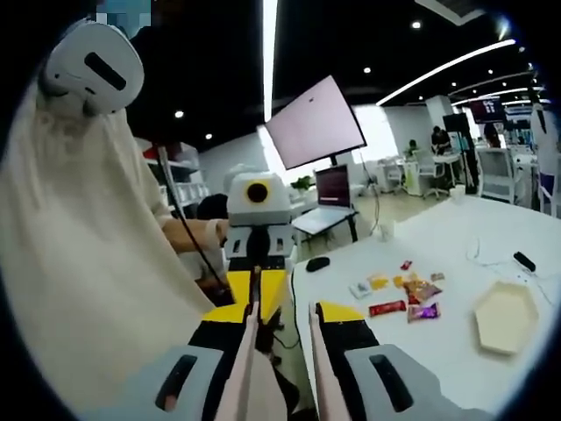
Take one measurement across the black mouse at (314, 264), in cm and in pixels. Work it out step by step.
Physical size ~ 9.9 cm
Opposite edges: (306, 268), (329, 259)
Apparent size = sqrt((329 - 306)**2 + (268 - 259)**2) = 25 px
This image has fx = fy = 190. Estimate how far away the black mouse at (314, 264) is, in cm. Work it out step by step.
Depth = focal length * physical size / apparent size = 190 * 9.9 / 25 = 75.2 cm
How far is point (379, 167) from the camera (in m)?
4.29
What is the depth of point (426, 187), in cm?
309.7
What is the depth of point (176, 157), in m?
2.78
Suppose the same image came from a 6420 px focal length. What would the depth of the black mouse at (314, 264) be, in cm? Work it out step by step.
Depth = focal length * physical size / apparent size = 6420 * 9.9 / 25 = 2542.3 cm
